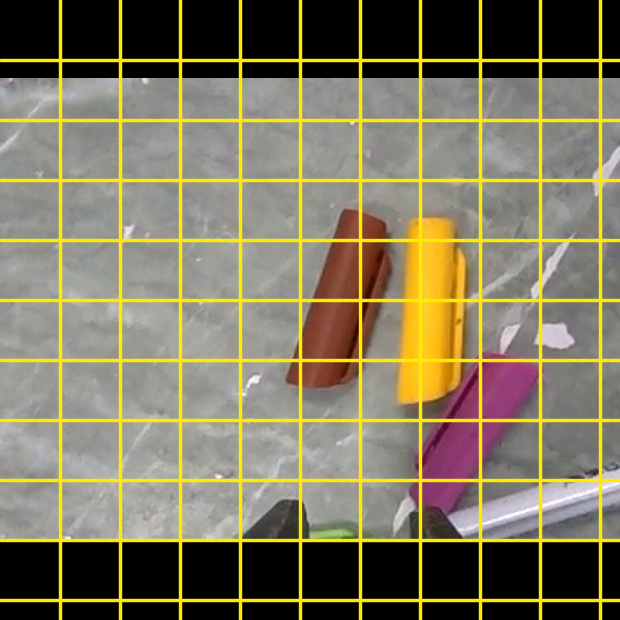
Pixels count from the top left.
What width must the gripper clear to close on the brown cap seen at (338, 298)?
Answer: ~1.5 centimeters.
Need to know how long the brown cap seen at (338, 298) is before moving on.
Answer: ~4.1 centimeters.
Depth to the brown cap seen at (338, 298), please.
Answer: ~17.6 centimeters.
